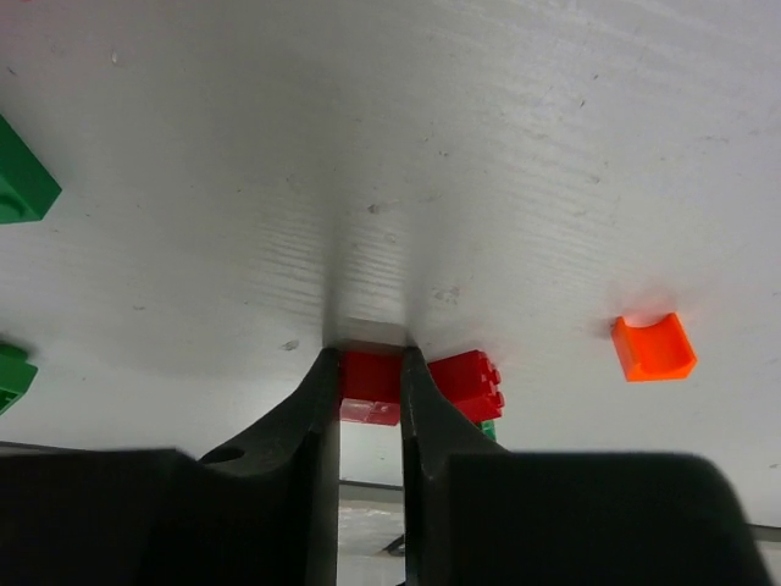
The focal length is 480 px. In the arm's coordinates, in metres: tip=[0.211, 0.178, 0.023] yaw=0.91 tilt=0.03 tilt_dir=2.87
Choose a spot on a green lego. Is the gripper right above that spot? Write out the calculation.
Green lego: pixel (31, 189)
Where the gripper would land: (376, 358)
Error right in the picture ≈ -0.065 m
Error up in the picture ≈ 0.069 m
Picture right, in the arm's axes = (cos(yaw), sin(yaw)) = (cos(0.91), sin(0.91)) = (0.614, 0.790)
Picture up, in the arm's axes = (-sin(yaw), cos(yaw)) = (-0.790, 0.614)
Move = error right × picture right + error up × picture up = -0.065 × (0.614, 0.790) + 0.069 × (-0.790, 0.614) = (-0.094, -0.009) m
Target = tip + move = (0.211, 0.178) + (-0.094, -0.009) = (0.117, 0.169) m
Length of the move = √((-0.094)² + (-0.009)²) = 0.094 m
Lined up (within 0.02 m)? 0.094 ≥ 0.02, so no
